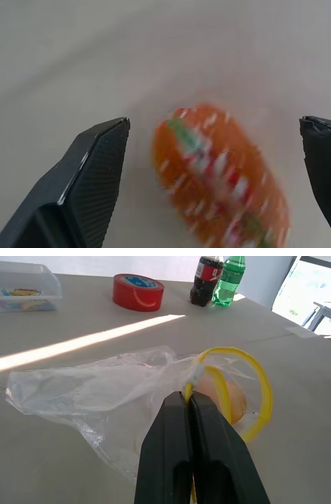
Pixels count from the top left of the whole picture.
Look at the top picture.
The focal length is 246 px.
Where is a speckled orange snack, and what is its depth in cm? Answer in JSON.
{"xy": [216, 176], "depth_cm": 9.8}
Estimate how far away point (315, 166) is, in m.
0.08
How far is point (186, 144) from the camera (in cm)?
10.2
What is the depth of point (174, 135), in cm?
10.5
